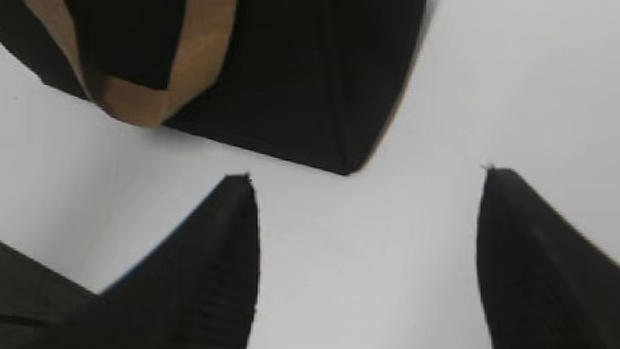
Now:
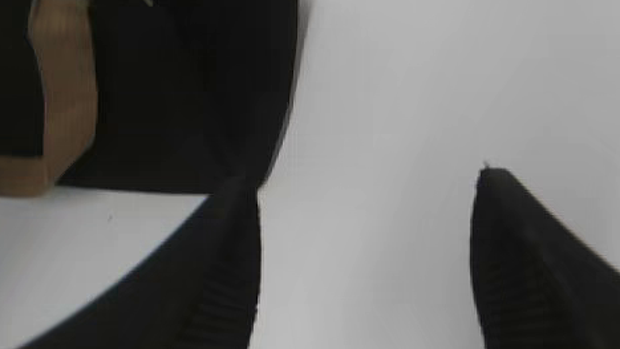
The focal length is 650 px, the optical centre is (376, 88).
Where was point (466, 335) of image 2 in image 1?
hidden
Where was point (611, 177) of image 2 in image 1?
out of view
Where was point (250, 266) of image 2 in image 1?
on the gripper
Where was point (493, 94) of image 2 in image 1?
out of view
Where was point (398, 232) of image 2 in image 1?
hidden
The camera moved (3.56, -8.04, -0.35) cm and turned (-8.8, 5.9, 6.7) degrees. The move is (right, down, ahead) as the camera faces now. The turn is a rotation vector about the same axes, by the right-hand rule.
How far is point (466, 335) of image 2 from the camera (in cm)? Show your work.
Same point in image 1: hidden, so can't triangulate
Estimated depth ~ 40.1 cm
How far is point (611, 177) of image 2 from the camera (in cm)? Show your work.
Same point in image 1: out of view, so can't triangulate
Estimated depth ~ 42.6 cm
